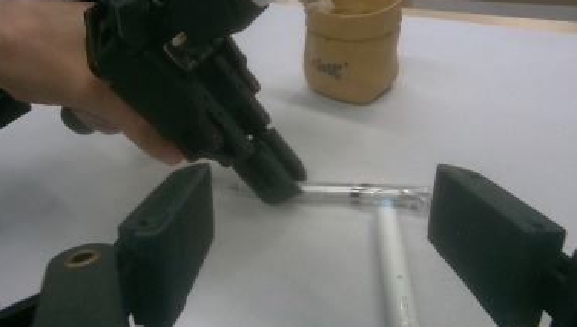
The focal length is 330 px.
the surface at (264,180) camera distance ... 193 millimetres
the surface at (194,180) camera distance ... 85 millimetres
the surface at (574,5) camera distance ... 1315 millimetres
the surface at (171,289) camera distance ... 70 millimetres
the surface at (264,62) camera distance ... 390 millimetres
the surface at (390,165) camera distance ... 229 millimetres
